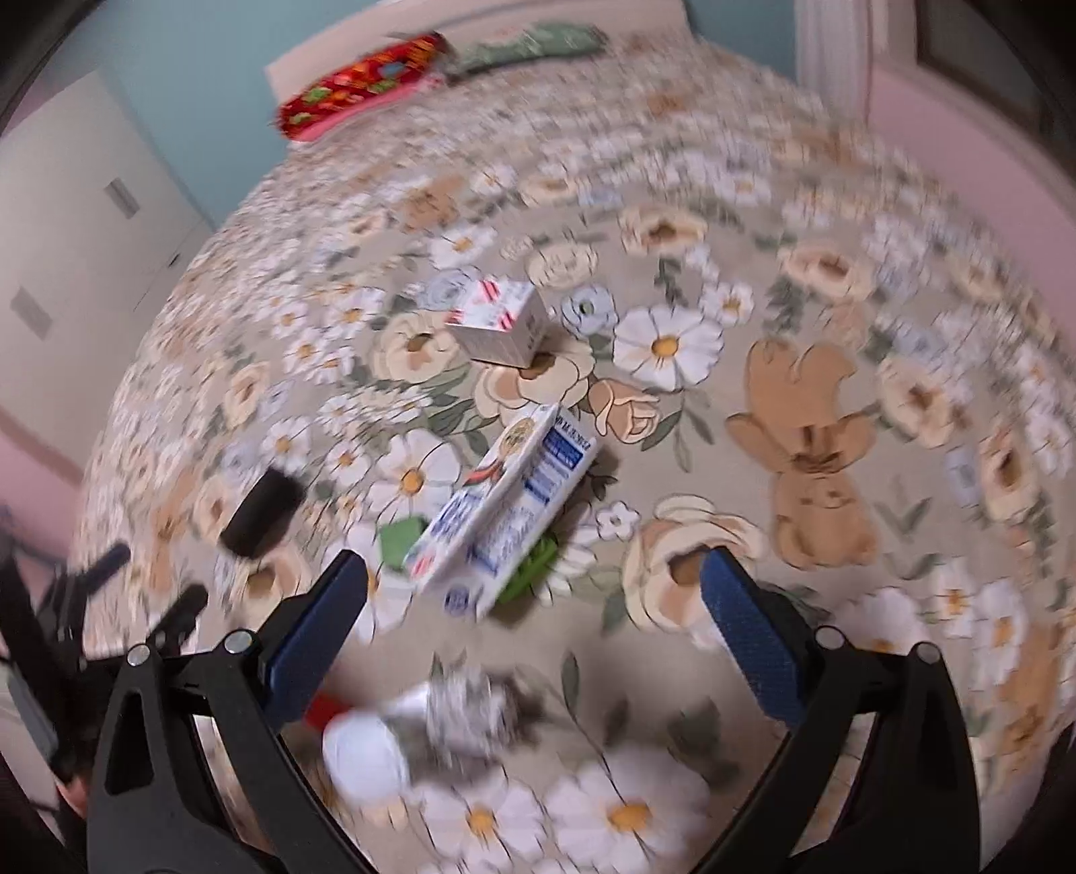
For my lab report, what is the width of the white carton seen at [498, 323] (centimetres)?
6.8 centimetres

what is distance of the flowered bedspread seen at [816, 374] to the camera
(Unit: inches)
9.0 inches

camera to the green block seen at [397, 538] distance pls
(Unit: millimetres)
233 millimetres

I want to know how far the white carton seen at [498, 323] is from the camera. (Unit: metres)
0.263 metres

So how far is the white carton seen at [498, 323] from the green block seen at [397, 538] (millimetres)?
151 millimetres

